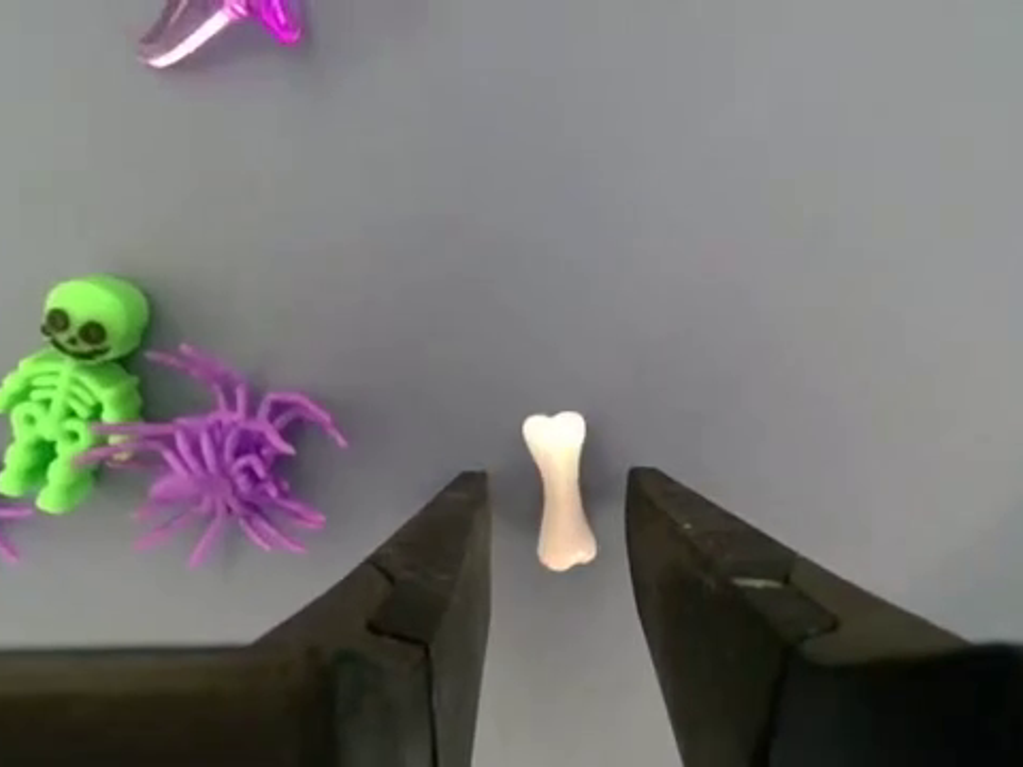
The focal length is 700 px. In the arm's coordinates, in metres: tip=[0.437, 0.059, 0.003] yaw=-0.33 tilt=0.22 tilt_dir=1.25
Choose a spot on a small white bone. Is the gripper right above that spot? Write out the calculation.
Small white bone: at (559, 488)
Going straight down, the gripper lands at: (566, 501)
Gap right in the picture ≈ -0.001 m
Gap up in the picture ≈ 0.002 m
Picture right, in the arm's axes = (cos(yaw), sin(yaw)) = (cos(-0.33), sin(-0.33)) = (0.946, -0.324)
Picture up, in the arm's axes = (-sin(yaw), cos(yaw)) = (0.324, 0.946)
Move = gap right × picture right + gap up × picture up = -0.001 × (0.946, -0.324) + 0.002 × (0.324, 0.946) = (0.000, 0.002) m
Target = tip + move = (0.437, 0.059) + (0.000, 0.002) = (0.437, 0.061) m
Length of the move = √(0.000² + 0.002²) = 0.002 m
Lined up (within 0.02 m)? 0.002 < 0.02, so yes
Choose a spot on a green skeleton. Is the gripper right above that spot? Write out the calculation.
Green skeleton: at (67, 393)
Going straight down, the gripper lands at: (566, 501)
Gap right in the picture ≈ -0.070 m
Gap up in the picture ≈ 0.018 m
Picture right, in the arm's axes = (cos(yaw), sin(yaw)) = (cos(-0.33), sin(-0.33)) = (0.946, -0.324)
Picture up, in the arm's axes = (-sin(yaw), cos(yaw)) = (0.324, 0.946)
Move = gap right × picture right + gap up × picture up = -0.070 × (0.946, -0.324) + 0.018 × (0.324, 0.946) = (-0.060, 0.040) m
Target = tip + move = (0.437, 0.059) + (-0.060, 0.040) = (0.377, 0.099) m
Length of the move = √((-0.060)² + 0.040²) = 0.072 m
Lined up (within 0.02 m)? 0.072 ≥ 0.02, so no
